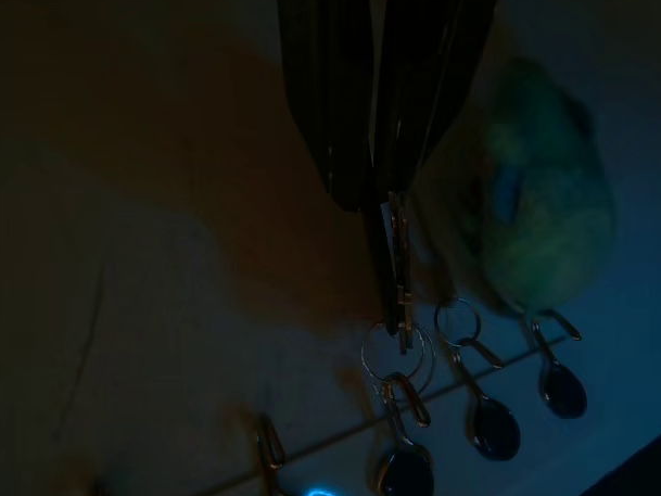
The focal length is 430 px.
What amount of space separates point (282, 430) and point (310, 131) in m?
0.090

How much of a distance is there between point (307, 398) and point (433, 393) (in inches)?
1.83

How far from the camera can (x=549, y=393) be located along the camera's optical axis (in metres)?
0.166

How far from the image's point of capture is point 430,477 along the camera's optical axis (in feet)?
0.442

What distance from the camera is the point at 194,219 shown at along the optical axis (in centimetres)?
14.3

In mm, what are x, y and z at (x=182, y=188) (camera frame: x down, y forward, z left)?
(-20, 145, 50)

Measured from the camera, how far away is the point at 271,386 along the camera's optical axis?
0.131 meters

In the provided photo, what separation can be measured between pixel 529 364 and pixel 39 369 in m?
0.167

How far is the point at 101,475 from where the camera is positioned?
107 millimetres

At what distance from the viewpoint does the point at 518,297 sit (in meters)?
0.155

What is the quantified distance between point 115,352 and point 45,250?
3.6 cm

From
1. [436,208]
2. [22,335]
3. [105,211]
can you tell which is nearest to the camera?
[22,335]

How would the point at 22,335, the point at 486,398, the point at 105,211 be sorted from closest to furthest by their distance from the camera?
the point at 22,335, the point at 105,211, the point at 486,398

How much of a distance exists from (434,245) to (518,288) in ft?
0.123

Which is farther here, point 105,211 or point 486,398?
point 486,398

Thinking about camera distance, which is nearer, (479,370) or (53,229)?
(53,229)

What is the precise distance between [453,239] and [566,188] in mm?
49

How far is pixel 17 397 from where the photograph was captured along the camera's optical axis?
107 millimetres

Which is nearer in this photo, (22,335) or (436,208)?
(22,335)

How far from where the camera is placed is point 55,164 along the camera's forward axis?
0.132 meters

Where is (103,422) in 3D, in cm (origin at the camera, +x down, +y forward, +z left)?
(4.6, 11.2, 6.0)

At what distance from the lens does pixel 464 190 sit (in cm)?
19.4

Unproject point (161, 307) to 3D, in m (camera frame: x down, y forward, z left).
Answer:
(0.018, 0.128, 0.051)
